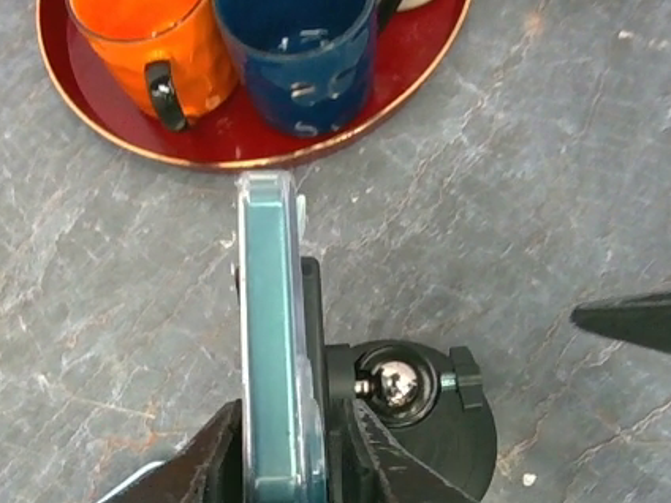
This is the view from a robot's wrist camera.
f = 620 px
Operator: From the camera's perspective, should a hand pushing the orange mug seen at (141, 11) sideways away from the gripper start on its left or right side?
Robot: right
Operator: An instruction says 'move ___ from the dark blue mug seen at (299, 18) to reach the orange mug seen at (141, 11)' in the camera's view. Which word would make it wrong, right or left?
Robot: right
